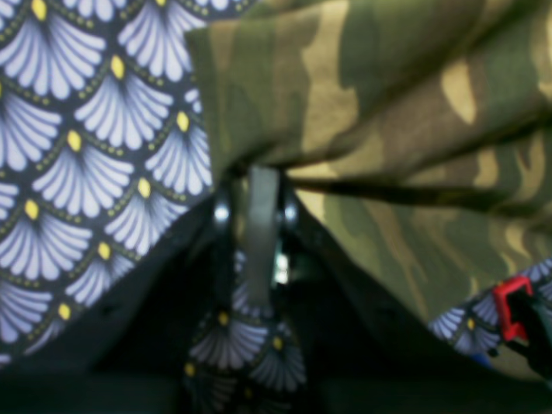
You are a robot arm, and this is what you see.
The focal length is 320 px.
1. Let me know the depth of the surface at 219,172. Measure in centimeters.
Approx. 11.0 cm
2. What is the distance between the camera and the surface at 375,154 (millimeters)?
Approx. 120 mm
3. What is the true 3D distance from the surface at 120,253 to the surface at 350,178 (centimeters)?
Approx. 8.8 cm
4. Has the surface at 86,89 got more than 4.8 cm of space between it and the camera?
Yes
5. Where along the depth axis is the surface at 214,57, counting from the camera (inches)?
Approx. 4.1 in
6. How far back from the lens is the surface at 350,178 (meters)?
Approx. 0.120 m
